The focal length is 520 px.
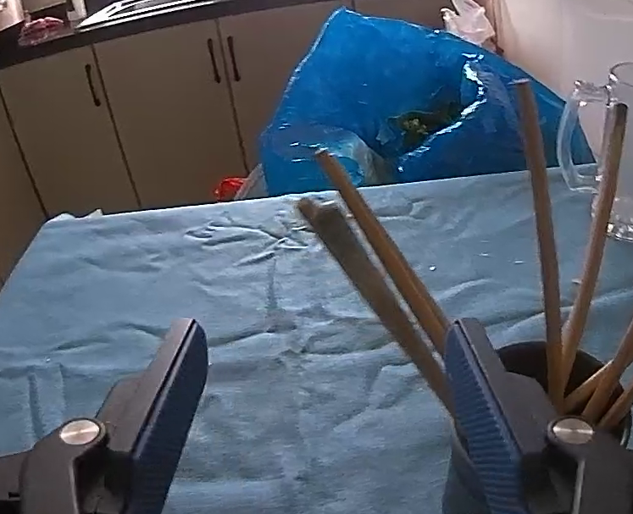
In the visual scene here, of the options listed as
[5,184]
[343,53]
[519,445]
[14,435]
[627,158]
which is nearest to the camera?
[519,445]

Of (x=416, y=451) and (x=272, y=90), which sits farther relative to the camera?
(x=272, y=90)

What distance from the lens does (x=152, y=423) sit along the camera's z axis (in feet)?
0.274

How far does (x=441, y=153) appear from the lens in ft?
1.913

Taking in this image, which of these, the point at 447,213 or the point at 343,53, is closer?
the point at 447,213

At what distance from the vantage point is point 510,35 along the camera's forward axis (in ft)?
3.512

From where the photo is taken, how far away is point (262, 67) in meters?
1.356

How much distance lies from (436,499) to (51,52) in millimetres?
1493

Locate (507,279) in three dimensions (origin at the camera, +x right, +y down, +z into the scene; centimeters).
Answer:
(15.8, 2.1, 41.4)

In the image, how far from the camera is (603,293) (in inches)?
14.98

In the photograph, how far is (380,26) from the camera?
0.700 metres

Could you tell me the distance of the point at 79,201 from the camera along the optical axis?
1594 mm

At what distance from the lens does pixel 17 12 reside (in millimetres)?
1283

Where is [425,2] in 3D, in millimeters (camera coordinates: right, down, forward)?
(297, -683, 1266)

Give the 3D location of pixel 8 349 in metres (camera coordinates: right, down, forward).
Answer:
(-0.270, 0.088, 0.399)

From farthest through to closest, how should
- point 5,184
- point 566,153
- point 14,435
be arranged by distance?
point 5,184 > point 566,153 > point 14,435

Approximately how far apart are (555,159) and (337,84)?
0.328 meters

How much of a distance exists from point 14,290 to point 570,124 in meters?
0.556

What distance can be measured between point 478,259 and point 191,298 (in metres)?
0.249

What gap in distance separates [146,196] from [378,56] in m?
1.080

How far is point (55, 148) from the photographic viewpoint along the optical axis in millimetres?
1465

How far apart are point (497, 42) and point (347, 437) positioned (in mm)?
1132

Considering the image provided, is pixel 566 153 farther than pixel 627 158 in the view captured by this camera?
Yes
